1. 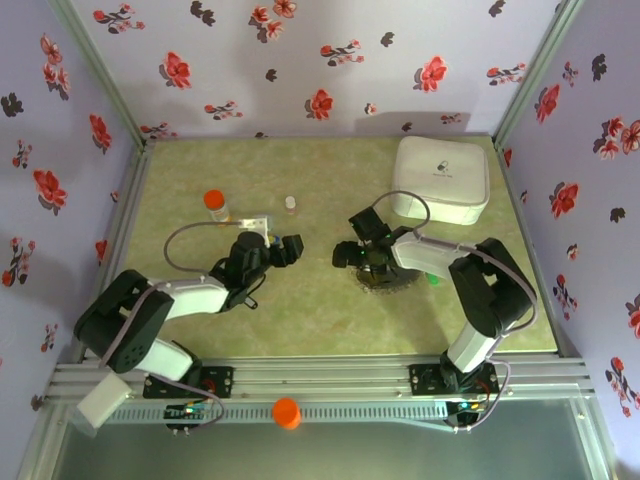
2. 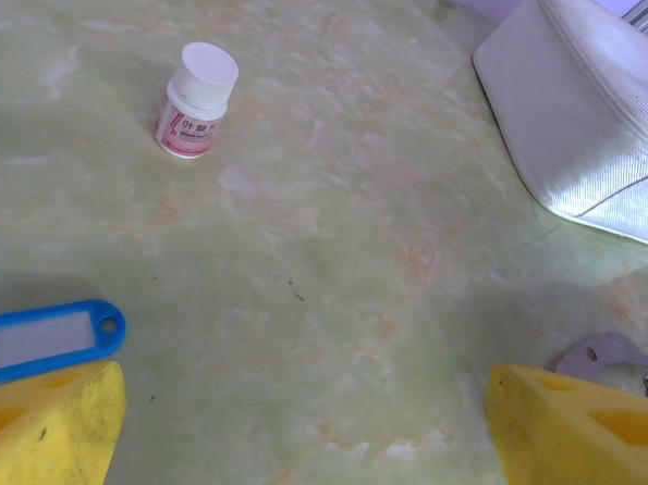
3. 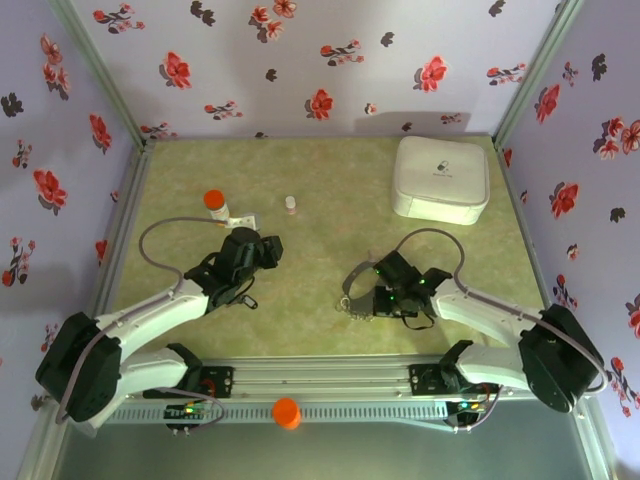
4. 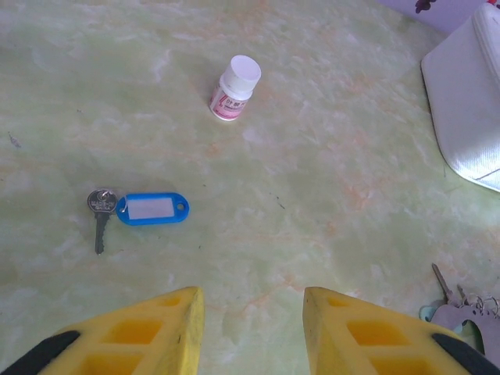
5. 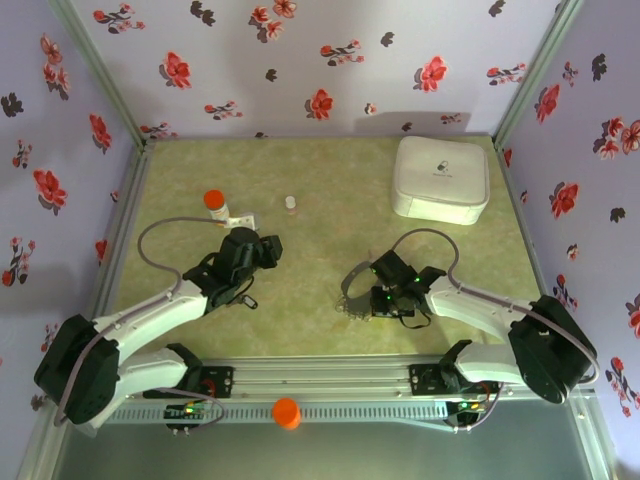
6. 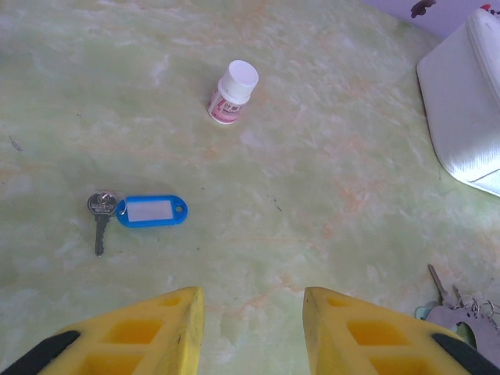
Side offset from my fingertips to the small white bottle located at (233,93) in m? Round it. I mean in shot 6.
left 0.02 m

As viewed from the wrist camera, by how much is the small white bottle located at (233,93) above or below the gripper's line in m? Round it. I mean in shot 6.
up 0.02 m

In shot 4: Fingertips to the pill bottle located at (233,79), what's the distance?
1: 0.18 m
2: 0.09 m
1

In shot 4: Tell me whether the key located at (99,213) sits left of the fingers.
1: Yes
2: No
1

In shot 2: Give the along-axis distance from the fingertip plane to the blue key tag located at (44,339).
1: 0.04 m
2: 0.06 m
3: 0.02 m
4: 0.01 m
1

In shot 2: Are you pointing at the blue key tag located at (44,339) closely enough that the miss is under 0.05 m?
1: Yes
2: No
2

